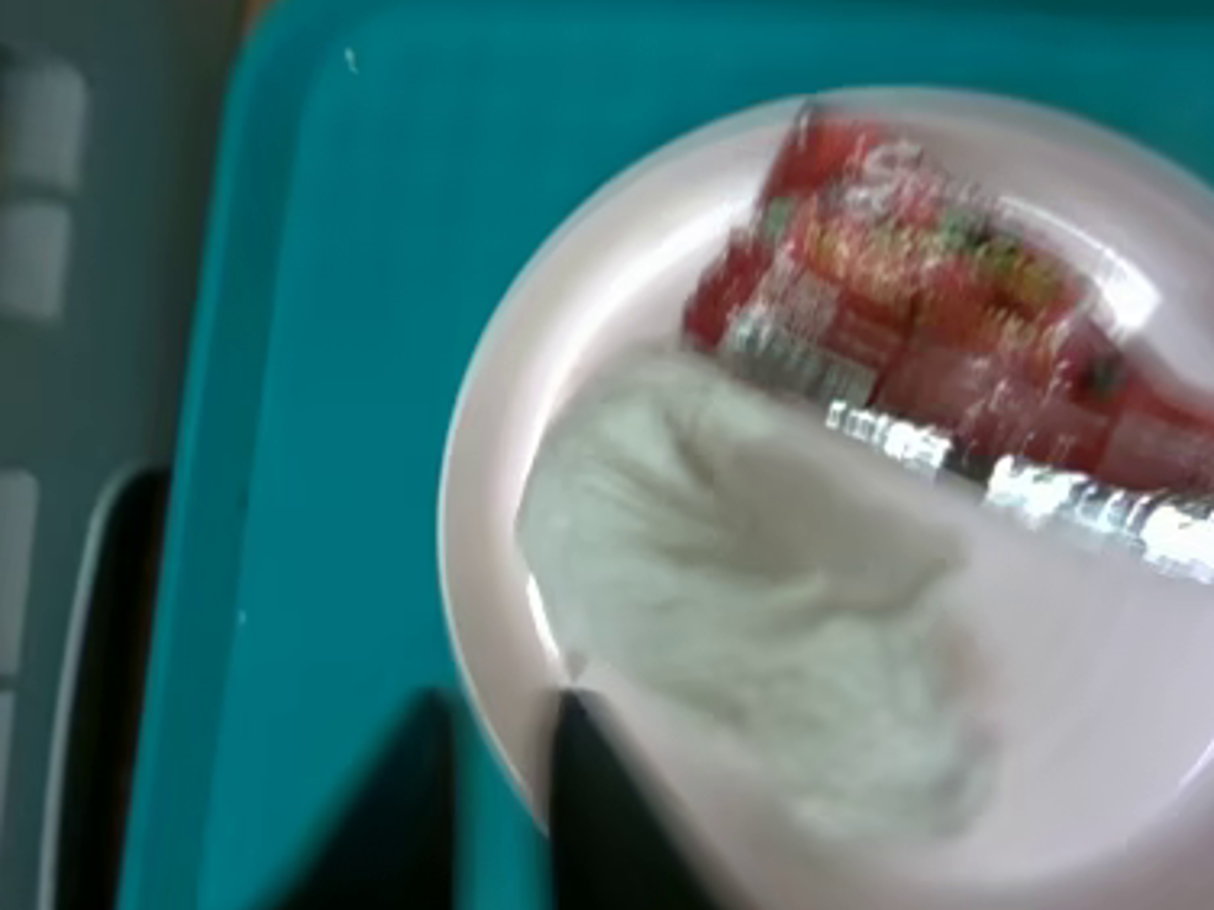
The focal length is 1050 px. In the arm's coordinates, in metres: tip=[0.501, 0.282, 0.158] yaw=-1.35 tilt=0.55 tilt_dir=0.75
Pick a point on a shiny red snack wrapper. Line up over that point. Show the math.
Shiny red snack wrapper: pixel (883, 301)
Where the gripper would land: (700, 534)
Offset right in the picture ≈ 0.040 m
Offset up in the picture ≈ 0.051 m
Picture right, in the arm's axes = (cos(yaw), sin(yaw)) = (cos(-1.35), sin(-1.35)) = (0.219, -0.976)
Picture up, in the arm's axes = (-sin(yaw), cos(yaw)) = (0.976, 0.219)
Move = offset right × picture right + offset up × picture up = 0.040 × (0.219, -0.976) + 0.051 × (0.976, 0.219) = (0.059, -0.028) m
New position = tip + move = (0.501, 0.282) + (0.059, -0.028) = (0.560, 0.254) m
Distance to move = √(0.059² + (-0.028)²) = 0.065 m
Lined up before the move (within 0.02 m)? 0.065 ≥ 0.02, so no
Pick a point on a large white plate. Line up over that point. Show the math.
Large white plate: pixel (1186, 705)
Where the gripper would land: (700, 534)
Offset right in the picture ≈ 0.098 m
Offset up in the picture ≈ -0.030 m
Picture right, in the arm's axes = (cos(yaw), sin(yaw)) = (cos(-1.35), sin(-1.35)) = (0.219, -0.976)
Picture up, in the arm's axes = (-sin(yaw), cos(yaw)) = (0.976, 0.219)
Move = offset right × picture right + offset up × picture up = 0.098 × (0.219, -0.976) + (-0.030) × (0.976, 0.219) = (-0.008, -0.102) m
New position = tip + move = (0.501, 0.282) + (-0.008, -0.102) = (0.493, 0.180) m
Distance to move = √((-0.008)² + (-0.102)²) = 0.102 m
Lined up before the move (within 0.02 m)? 0.102 ≥ 0.02, so no
